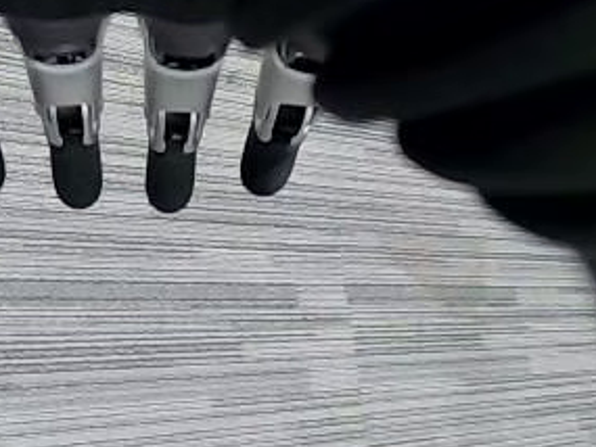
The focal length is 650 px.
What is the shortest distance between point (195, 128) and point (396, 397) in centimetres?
81.1

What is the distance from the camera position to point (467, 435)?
0.97m

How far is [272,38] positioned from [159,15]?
0.02m

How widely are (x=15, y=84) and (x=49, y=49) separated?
648 millimetres

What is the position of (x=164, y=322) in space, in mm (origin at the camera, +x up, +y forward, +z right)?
(-111, 724, -149)

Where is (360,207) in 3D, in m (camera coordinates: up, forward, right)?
(0.018, 0.968, 0.085)

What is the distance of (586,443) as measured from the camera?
1135 mm

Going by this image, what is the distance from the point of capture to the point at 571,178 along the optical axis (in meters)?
0.09

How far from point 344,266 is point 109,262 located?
0.34 metres

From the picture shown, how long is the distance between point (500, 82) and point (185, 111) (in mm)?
84

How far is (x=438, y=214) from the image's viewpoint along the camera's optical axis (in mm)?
1063

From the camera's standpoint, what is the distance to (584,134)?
79 mm

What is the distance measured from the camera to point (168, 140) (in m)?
0.16

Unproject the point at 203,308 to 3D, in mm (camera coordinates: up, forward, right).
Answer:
(-98, 762, -108)

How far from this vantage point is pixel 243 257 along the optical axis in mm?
818

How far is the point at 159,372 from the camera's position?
0.70 meters

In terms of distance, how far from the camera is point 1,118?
2.219ft
